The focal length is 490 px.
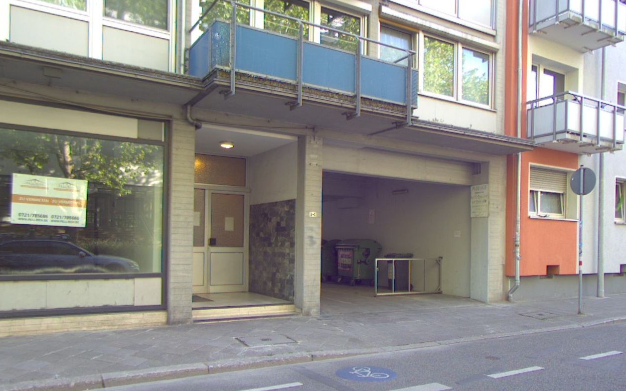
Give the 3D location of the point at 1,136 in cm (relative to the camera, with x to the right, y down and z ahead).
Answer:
(-500, -91, 786)

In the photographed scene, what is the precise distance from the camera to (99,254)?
1457 cm

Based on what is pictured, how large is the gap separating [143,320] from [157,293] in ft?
1.51

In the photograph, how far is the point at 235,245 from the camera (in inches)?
445

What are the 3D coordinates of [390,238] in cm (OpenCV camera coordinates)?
(241, 131, 1538)

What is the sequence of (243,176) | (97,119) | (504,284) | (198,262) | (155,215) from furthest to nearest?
(504,284), (243,176), (198,262), (155,215), (97,119)

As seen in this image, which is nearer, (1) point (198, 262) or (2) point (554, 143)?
(1) point (198, 262)

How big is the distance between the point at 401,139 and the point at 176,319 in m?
5.96

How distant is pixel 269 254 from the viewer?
11.2 metres

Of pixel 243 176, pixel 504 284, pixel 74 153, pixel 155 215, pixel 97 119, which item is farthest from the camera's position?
pixel 504 284

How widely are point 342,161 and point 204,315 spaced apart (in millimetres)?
4307

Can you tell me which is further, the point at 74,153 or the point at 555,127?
the point at 555,127

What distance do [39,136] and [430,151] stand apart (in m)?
7.93

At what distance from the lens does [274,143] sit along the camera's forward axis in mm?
10425

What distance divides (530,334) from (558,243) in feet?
19.3

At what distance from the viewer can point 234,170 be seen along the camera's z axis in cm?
1163

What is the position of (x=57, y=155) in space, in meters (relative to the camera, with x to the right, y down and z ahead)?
(-5.05, -0.75, 9.68)

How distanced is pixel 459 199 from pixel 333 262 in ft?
16.8

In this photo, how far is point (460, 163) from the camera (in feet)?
41.6

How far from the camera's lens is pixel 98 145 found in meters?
8.49

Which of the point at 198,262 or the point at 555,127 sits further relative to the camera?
the point at 555,127

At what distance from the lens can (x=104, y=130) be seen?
25.4 feet

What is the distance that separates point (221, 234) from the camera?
11146mm
